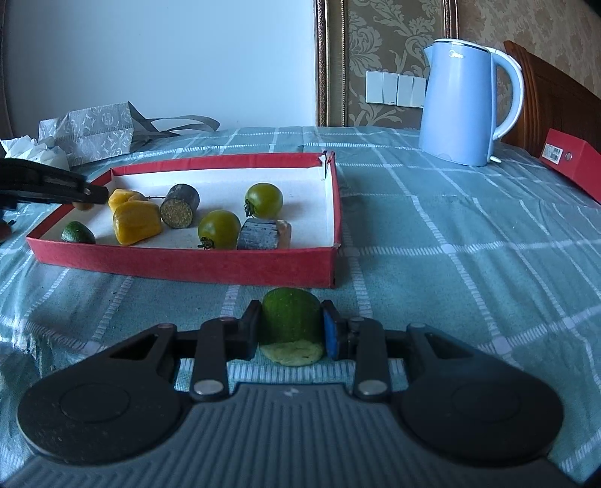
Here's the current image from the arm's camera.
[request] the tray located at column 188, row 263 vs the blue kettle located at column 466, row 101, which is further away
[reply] blue kettle
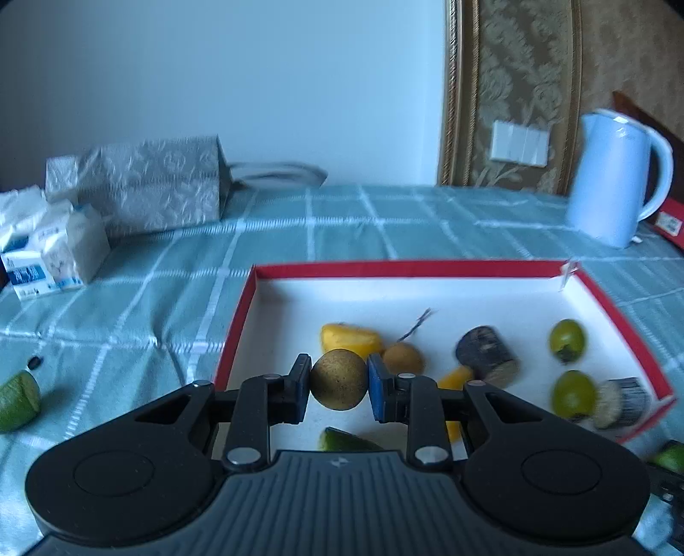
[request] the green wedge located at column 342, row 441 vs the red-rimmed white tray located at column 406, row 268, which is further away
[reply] red-rimmed white tray
